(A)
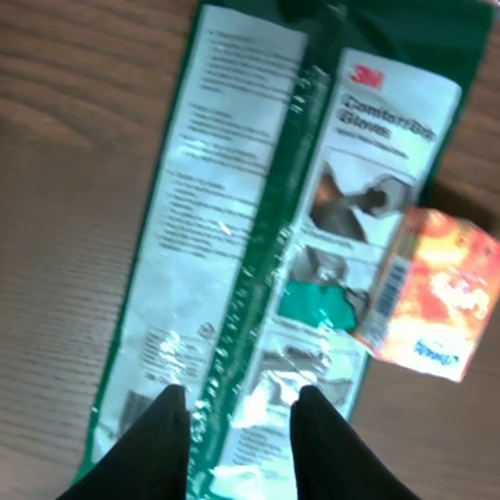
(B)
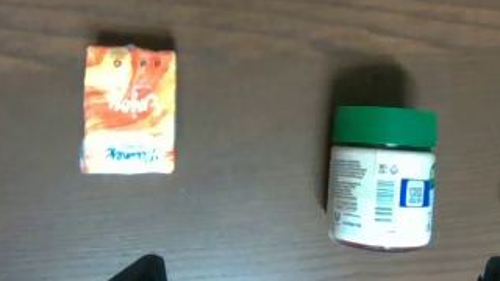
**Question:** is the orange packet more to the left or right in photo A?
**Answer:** right

